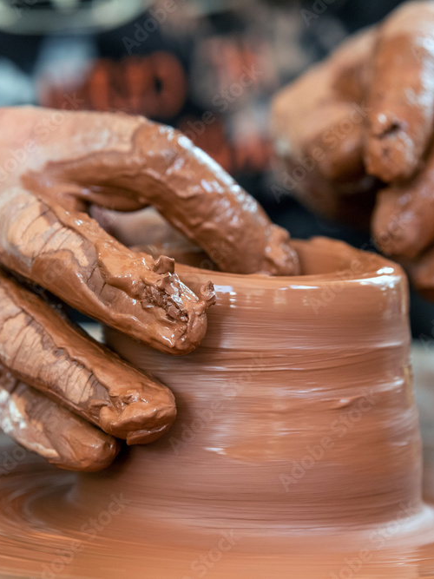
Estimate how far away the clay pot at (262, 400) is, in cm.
97.8
